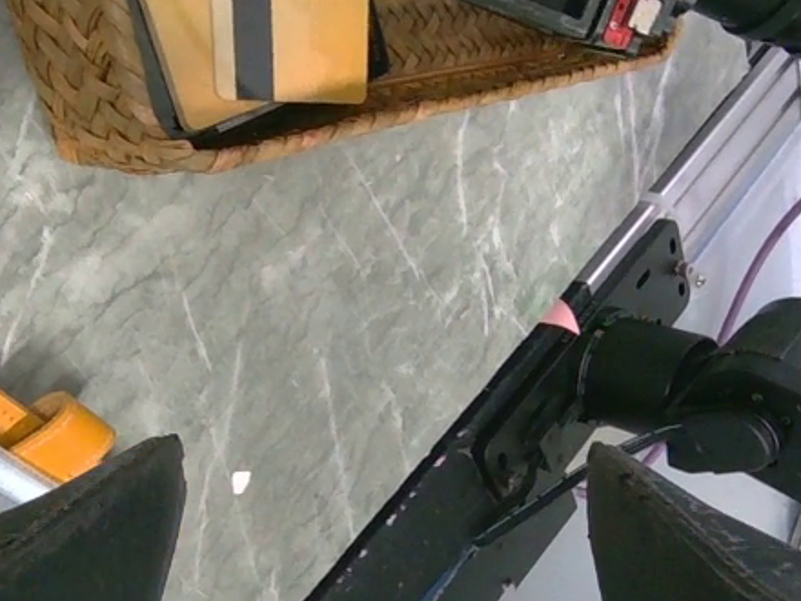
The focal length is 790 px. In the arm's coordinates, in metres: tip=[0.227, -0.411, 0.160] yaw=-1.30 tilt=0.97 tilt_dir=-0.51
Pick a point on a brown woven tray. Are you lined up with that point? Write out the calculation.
Brown woven tray: pixel (472, 59)
Going straight down, the gripper lands at: (72, 332)
Error right in the image: about 0.172 m
Error up in the image: about 0.093 m
Image right, in the arm's axes = (cos(yaw), sin(yaw)) = (cos(-1.30), sin(-1.30)) = (0.267, -0.964)
Image up, in the arm's axes = (-sin(yaw), cos(yaw)) = (0.964, 0.267)
Move = error right * image right + error up * image up = 0.172 * (0.267, -0.964) + 0.093 * (0.964, 0.267) = (0.136, -0.141) m
Target = tip + move = (0.227, -0.411) + (0.136, -0.141) = (0.363, -0.552) m
Distance to move = sqrt(0.136^2 + (-0.141)^2) = 0.196 m
Lined up (within 0.02 m)? 0.196 >= 0.02, so no
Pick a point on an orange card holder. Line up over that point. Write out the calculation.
Orange card holder: pixel (60, 439)
Going straight down, the gripper lands at: (72, 332)
Error right in the image: about -0.015 m
Error up in the image: about -0.026 m
Image right, in the arm's axes = (cos(yaw), sin(yaw)) = (cos(-1.30), sin(-1.30)) = (0.267, -0.964)
Image up, in the arm's axes = (-sin(yaw), cos(yaw)) = (0.964, 0.267)
Move = error right * image right + error up * image up = -0.015 * (0.267, -0.964) + (-0.026) * (0.964, 0.267) = (-0.029, 0.008) m
Target = tip + move = (0.227, -0.411) + (-0.029, 0.008) = (0.198, -0.403) m
Distance to move = sqrt((-0.029)^2 + 0.008^2) = 0.030 m
Lined up before the move (within 0.02 m)? 0.030 >= 0.02, so no
